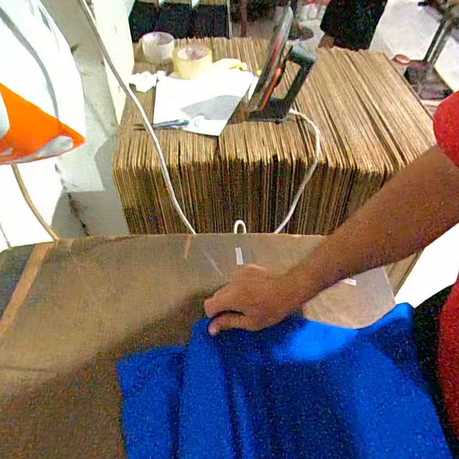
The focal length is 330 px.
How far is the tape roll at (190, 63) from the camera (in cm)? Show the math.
Edges: (172, 60), (212, 60)
Actual size: about 10.7 cm
Size in the image = 212 - 172 = 40 px
Depth = focal length * actual size / size in the image = 330 * 10.7 / 40 = 88.3 cm
